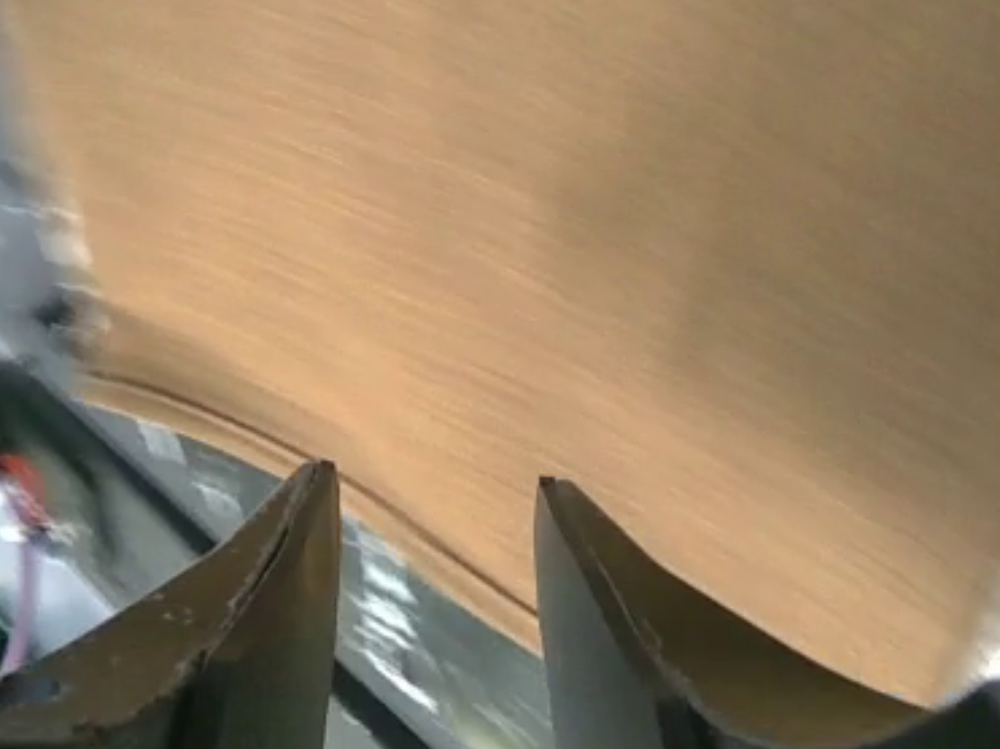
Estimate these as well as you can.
**Must the jaws be moved left so they line up with the fabric at pixel (718, 117)?
A. No
B. Yes**
A

**Along the approach axis only, how far from the fingertips to the fabric at pixel (718, 117)?
A. 7.2 cm
B. 3.7 cm**
B

